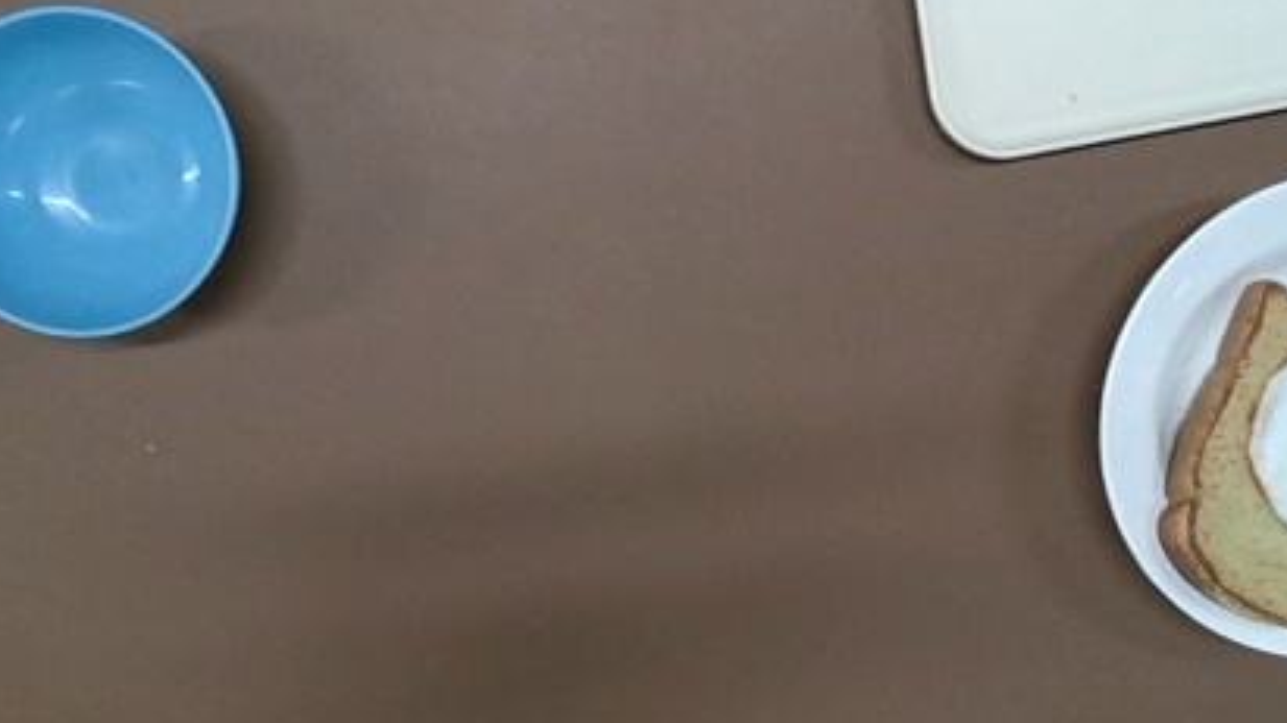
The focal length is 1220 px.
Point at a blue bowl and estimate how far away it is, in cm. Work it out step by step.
Pixel: (70, 148)
Endpoints: (73, 7), (73, 336)
Size in pixels = 336 − 7 = 329 px
True size ≈ 13.7 cm
Depth = focal length × true size ÷ size in pixels = 1220 × 13.7 ÷ 329 = 50.8 cm
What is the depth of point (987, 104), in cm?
54.6
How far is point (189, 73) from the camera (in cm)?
49.5
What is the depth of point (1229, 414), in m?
0.532
